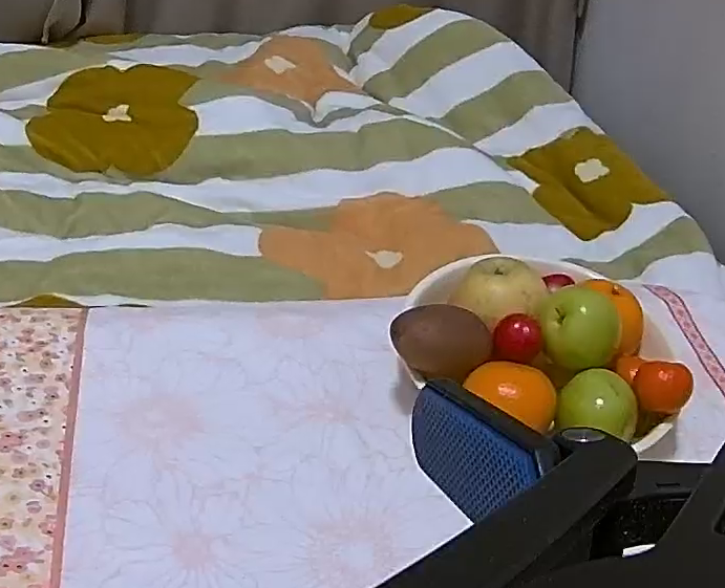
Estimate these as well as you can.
1. What distance is the bowl at (658, 428) from the camera at?
a: 85.4 cm b: 45.6 cm
b
2. Where along the depth axis is the floral striped duvet at (68, 174), counting from the camera?
a: 98.9 cm b: 208.8 cm
a
3. depth of the cloth at (227, 409)
a: 394.3 cm b: 47.3 cm c: 95.9 cm d: 194.4 cm
b
4. The point at (281, 25) is how far from the camera?
a: 70.4 cm b: 149.3 cm c: 102.5 cm d: 48.3 cm
b
5. Estimate depth: the point at (137, 65).
a: 113.5 cm b: 190.9 cm
a
6. What's the depth to the point at (396, 98)?
a: 231.4 cm b: 127.3 cm
b
